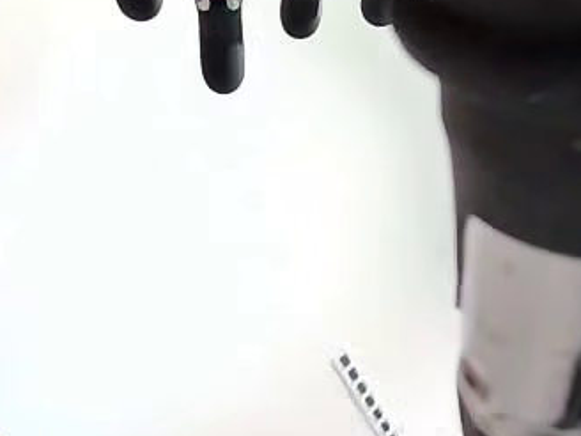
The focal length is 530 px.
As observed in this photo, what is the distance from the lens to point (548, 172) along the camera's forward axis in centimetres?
6.4

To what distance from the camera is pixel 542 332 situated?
85 mm

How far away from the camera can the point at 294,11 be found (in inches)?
7.49

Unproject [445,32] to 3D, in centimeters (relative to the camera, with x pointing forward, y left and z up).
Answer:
(6.5, -1.9, 2.3)

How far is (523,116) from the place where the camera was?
0.06 m

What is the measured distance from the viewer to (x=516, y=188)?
70mm

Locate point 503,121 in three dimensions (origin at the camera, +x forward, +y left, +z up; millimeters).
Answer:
(62, -25, 11)

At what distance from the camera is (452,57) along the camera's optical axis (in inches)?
2.55

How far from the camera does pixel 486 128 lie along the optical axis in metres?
0.07

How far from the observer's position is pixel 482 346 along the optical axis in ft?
0.31

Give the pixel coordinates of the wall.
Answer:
(232,303)
